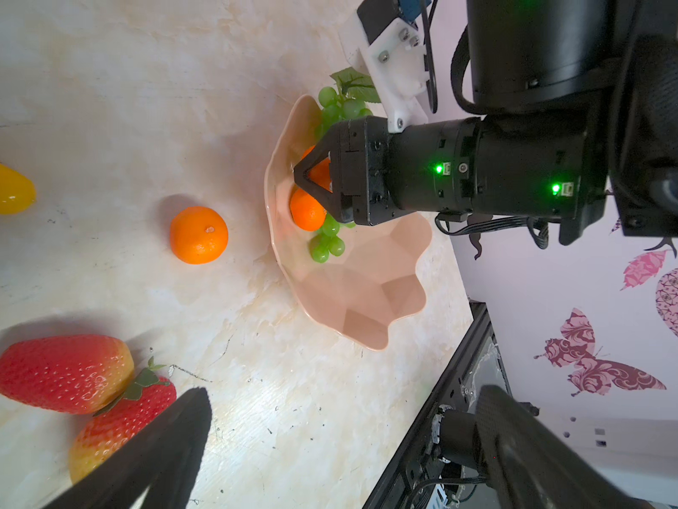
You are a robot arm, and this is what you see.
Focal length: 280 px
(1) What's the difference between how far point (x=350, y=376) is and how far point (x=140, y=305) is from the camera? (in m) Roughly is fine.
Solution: About 0.14 m further away.
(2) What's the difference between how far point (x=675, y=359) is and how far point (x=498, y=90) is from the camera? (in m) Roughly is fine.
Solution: About 0.36 m further away.
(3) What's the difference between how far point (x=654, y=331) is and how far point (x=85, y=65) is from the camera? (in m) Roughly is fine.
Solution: About 0.30 m further away.
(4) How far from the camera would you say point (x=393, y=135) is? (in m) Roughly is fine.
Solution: The camera is 0.20 m from point (x=393, y=135).
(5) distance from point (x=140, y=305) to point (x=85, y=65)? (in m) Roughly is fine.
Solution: roughly 0.16 m
